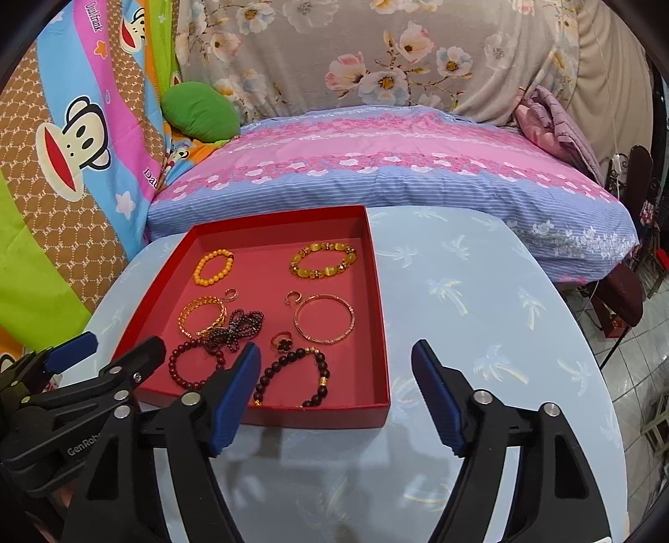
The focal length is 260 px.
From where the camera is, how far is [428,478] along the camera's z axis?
130 mm

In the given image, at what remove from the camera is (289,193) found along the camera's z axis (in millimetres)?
424

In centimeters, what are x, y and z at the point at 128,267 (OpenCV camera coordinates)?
(-37.9, -2.4, 36.2)

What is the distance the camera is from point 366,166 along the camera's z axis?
0.453m

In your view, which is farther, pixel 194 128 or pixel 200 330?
pixel 194 128

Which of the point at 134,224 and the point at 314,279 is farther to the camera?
the point at 134,224

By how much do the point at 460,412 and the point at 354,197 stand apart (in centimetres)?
39.6

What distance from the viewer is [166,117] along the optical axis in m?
0.606

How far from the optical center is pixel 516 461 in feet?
0.396

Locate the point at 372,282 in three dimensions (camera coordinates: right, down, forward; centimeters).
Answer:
(3.3, 0.1, 23.1)

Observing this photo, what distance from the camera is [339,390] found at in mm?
189

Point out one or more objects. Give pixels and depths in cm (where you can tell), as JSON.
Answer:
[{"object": "round table", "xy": [480, 292], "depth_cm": 24.4}, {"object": "ring", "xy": [281, 341]}]

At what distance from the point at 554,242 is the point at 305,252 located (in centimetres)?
48.1

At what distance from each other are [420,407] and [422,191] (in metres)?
0.348

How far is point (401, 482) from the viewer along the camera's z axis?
132 mm

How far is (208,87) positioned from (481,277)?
3.603 ft

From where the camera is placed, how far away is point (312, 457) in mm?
152
